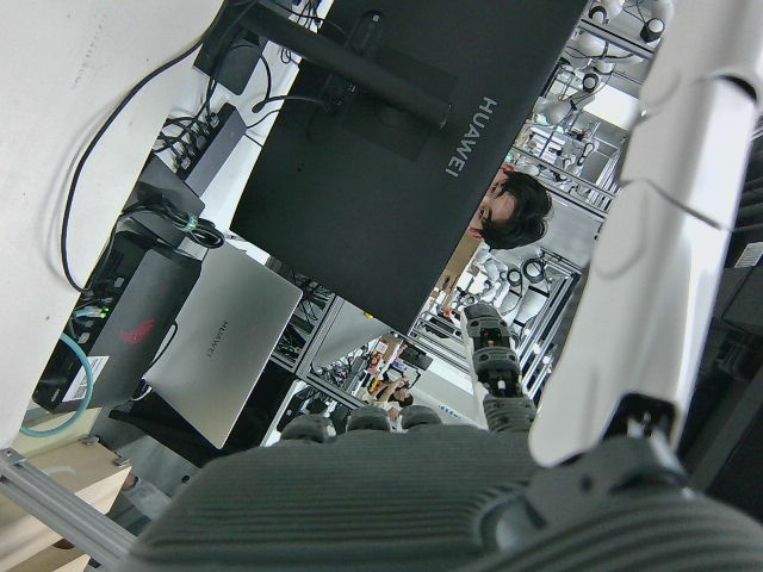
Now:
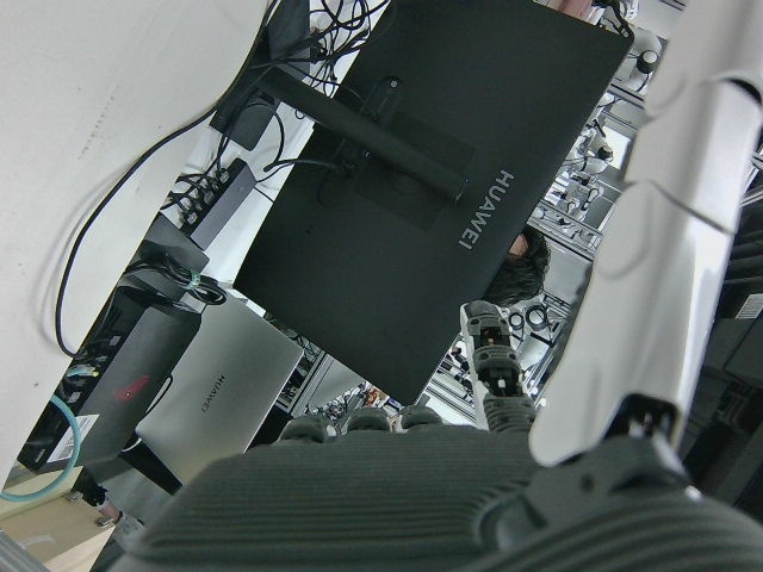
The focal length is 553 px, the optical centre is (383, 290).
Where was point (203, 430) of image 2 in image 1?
[209, 374]
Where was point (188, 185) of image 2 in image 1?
[180, 129]
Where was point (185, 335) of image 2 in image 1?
[186, 281]
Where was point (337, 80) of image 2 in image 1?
[321, 16]
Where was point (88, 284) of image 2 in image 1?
[90, 218]
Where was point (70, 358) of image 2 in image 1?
[78, 292]
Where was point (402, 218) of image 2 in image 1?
[390, 150]
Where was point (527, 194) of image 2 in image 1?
[510, 122]
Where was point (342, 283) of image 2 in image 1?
[335, 217]
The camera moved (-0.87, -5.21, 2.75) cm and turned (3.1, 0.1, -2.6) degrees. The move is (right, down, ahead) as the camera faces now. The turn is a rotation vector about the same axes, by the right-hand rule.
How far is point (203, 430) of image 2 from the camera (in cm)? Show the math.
In image 1: (209, 374)
Lens distortion: small
With the camera's turn undone = (209, 374) rotated by (-3.1, -0.1, 2.6) degrees = (202, 397)
Disparity in y = 397 - 430 = -33 px
Pixels from centre = 397 - 290 = 107 px
Depth = (focal length * move down - pixels from centre * move ahead) / disparity = (553 * (-5.21) - 107 * 2.75) / (-33) = (-2881.13 - 294.25) / (-33) = -3175.38 / (-33) = 96.2 cm
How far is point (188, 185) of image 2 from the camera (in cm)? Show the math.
In image 1: (180, 129)
Lens distortion: small
With the camera's turn undone = (180, 129) rotated by (-3.1, -0.1, 2.6) degrees = (189, 152)
Disparity in y = 152 - 185 = -33 px
Pixels from centre = 152 - 290 = -138 px
Depth = (focal length * move down - pixels from centre * move ahead) / disparity = (553 * (-5.21) - (-138) * 2.75) / (-33) = (-2881.13 - (-379.5)) / (-33) = -2501.63 / (-33) = 75.8 cm
